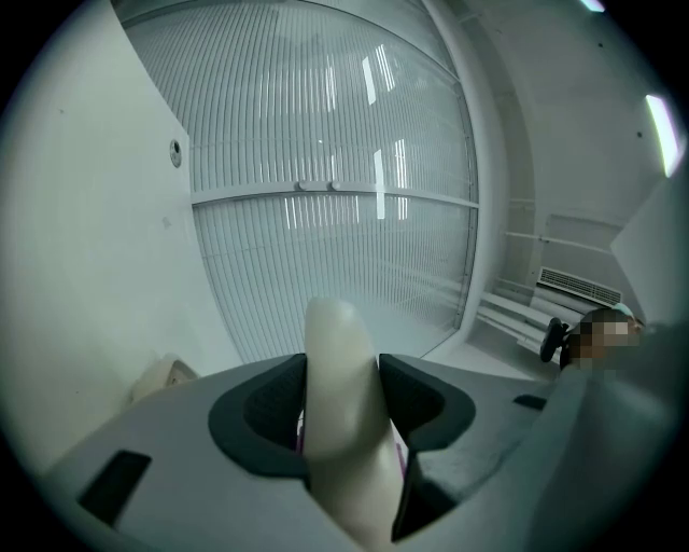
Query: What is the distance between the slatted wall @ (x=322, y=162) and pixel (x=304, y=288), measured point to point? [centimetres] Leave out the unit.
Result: 44
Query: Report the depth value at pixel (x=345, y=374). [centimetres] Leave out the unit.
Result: 9
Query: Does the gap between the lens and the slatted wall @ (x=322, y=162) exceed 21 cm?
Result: yes
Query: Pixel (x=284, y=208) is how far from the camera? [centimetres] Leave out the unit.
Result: 48
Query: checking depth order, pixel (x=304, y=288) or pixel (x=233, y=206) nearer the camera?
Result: pixel (x=233, y=206)
